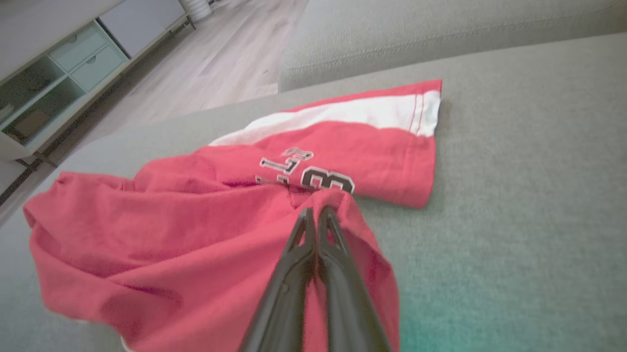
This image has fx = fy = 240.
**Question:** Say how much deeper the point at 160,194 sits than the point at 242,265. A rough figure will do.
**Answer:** 3 cm.

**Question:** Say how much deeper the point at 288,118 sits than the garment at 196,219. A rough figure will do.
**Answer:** 6 cm.

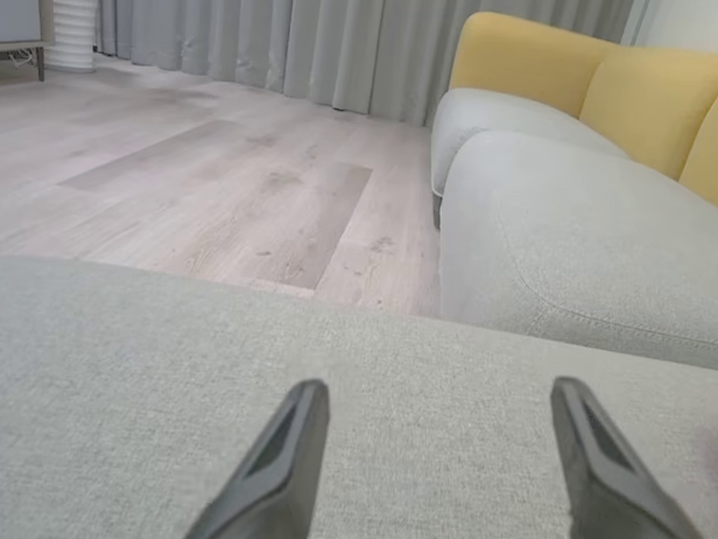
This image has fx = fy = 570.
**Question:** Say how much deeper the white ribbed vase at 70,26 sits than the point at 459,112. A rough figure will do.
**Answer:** 96 cm.

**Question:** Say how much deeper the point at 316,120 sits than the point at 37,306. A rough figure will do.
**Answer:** 281 cm.

